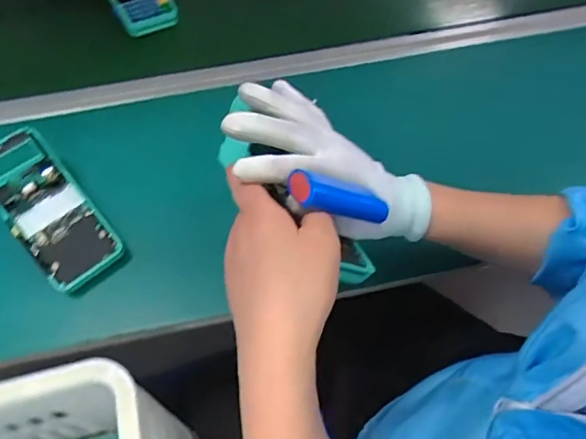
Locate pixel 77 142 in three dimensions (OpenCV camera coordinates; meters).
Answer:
(-0.263, -0.095, 0.582)

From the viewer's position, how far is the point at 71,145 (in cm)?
58.0

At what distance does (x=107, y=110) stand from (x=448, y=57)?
455 millimetres

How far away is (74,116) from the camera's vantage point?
59.4cm

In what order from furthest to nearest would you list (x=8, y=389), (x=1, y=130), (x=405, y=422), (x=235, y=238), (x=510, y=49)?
(x=510, y=49) → (x=1, y=130) → (x=405, y=422) → (x=8, y=389) → (x=235, y=238)

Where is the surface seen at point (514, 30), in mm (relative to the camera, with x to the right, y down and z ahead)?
(310, -265, 678)

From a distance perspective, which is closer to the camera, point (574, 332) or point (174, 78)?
point (574, 332)

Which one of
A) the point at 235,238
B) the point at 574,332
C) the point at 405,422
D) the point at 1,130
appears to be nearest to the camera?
the point at 574,332

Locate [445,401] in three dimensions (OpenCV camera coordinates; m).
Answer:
(0.132, 0.157, 0.418)

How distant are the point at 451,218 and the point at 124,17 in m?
0.53

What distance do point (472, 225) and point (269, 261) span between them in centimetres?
20.4

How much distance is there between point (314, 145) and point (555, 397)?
0.22 m

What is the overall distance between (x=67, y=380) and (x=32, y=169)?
0.25 m

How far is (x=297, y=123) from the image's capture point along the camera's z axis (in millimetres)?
357

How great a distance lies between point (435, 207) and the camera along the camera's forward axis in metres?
0.39

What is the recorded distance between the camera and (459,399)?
40.3cm

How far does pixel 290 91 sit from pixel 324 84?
28.9 cm

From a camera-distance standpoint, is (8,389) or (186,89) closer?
(8,389)

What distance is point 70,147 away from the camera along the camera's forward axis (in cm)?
57.9

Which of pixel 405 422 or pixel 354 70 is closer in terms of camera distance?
pixel 405 422

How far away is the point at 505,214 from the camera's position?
0.40m

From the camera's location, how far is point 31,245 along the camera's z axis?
1.578 ft

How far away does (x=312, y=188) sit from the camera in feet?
1.00
